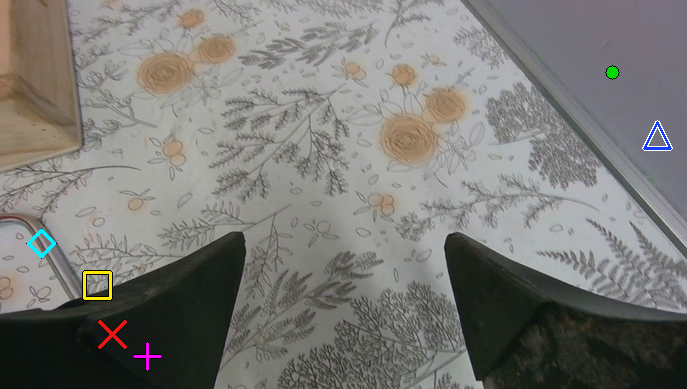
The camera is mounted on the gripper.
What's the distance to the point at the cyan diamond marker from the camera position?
Roughly 20.0 cm from the viewpoint.
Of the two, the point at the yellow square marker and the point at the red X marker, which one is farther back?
I think the point at the yellow square marker.
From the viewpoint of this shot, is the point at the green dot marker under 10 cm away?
Nope.
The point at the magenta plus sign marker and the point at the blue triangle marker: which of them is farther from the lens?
I think the point at the blue triangle marker.
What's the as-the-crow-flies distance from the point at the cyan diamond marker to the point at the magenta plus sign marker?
Best guess: 18.0 cm.
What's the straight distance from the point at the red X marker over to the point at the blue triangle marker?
It comes to 32.5 cm.
